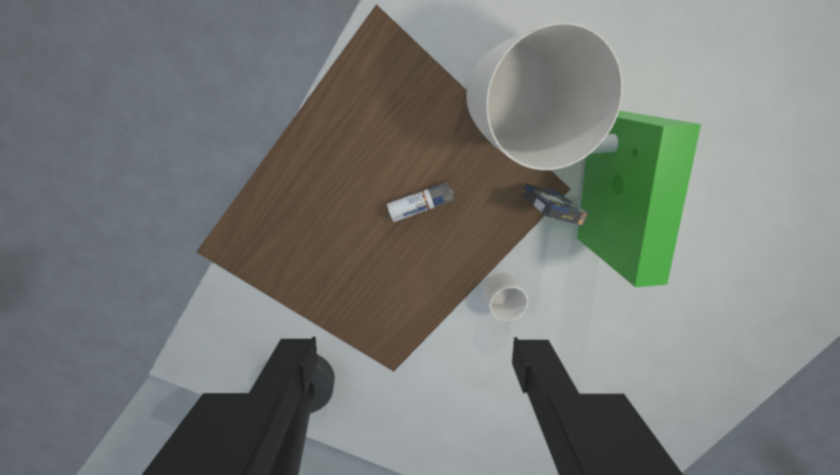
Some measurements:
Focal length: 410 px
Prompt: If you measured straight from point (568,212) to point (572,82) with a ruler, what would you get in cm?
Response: 12.4

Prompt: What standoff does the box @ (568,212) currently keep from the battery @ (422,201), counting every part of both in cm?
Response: 8.0

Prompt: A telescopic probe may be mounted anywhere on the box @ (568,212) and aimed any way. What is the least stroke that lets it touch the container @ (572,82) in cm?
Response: 4.5

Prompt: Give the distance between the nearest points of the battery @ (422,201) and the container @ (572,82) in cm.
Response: 6.3

